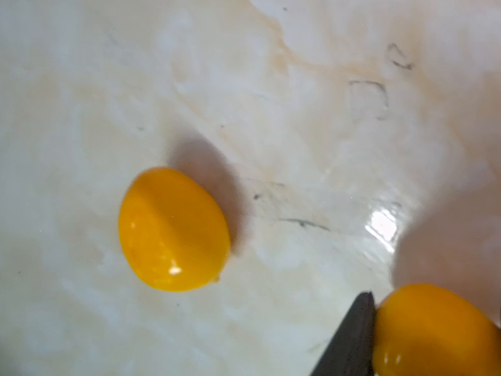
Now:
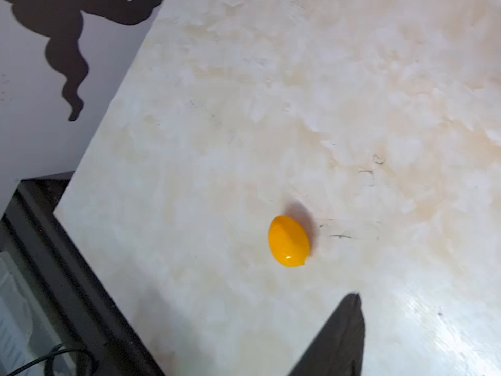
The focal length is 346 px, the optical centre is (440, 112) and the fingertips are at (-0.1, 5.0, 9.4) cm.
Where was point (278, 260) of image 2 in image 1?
[145, 278]
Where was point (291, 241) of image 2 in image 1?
[176, 239]
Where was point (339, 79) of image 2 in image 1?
out of view
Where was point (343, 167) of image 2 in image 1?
[310, 69]
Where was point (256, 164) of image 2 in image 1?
[100, 41]
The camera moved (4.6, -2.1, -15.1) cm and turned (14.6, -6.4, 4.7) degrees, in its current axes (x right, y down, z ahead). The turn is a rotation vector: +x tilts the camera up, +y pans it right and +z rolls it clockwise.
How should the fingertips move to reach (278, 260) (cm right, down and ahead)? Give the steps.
Same point in image 1: (145, 278)
Lens distortion: small
With the camera's turn undone = (145, 278) rotated by (-14.6, 6.4, -4.7) degrees = (181, 408)
Shift in y = 408 - 260 = 148 px
Pixels from centre = 408 - 112 = 296 px
Depth = (focal length * move down - pixels from centre * move ahead) / shift = (346 * (-2.1) - 296 * (-15.1)) / 148 = (-726.6 - (-4469.6)) / 148 = 3743 / 148 = 25.3 cm
Right of the camera ≈ -11.8 cm
Down from the camera ≈ 10.1 cm
Offset = (right, down, depth) - fingertips = (-11.8, 10.1, 25.3) - (-0.1, 5.0, 9.4) = (-11.7, 5.1, 15.9) cm
Between the fingers? no
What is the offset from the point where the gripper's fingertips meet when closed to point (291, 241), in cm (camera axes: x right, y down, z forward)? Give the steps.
Same point in image 1: (176, 239)
Lens distortion: small
With the camera's turn undone = (176, 239) rotated by (-14.6, 6.4, -4.7) degrees = (216, 359)
Shift in y = 359 - 241 = 118 px
Pixels from centre = 359 - 112 = 247 px
Depth = (focal length * move down - pixels from centre * move ahead) / shift = (346 * (-2.1) - 247 * (-15.1)) / 118 = (-726.6 - (-3729.7)) / 118 = 3003.1 / 118 = 25.4 cm
Right of the camera ≈ -10.9 cm
Down from the camera ≈ 8.8 cm
Offset = (right, down, depth) - fingertips = (-10.9, 8.8, 25.4) - (-0.1, 5.0, 9.4) = (-10.8, 3.8, 16.0) cm
Between the fingers? no
